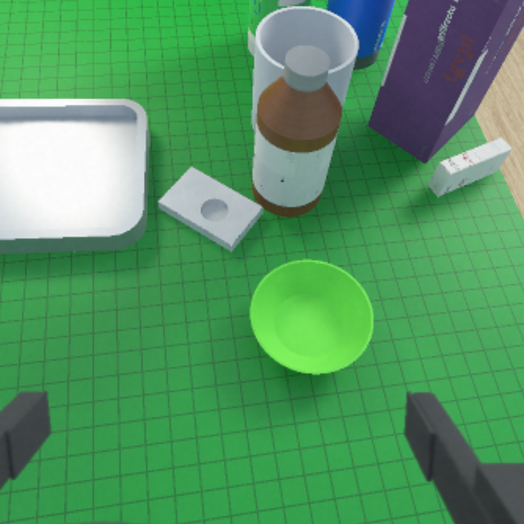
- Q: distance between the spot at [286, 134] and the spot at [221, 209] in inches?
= 4.1
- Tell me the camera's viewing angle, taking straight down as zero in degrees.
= 30
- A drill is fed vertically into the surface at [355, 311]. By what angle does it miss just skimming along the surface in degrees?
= 43
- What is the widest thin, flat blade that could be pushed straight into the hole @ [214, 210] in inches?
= 0.9
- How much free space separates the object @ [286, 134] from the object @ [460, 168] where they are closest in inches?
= 3.9
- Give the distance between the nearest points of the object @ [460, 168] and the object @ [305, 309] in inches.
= 5.2
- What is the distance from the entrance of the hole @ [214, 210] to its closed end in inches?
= 0.3
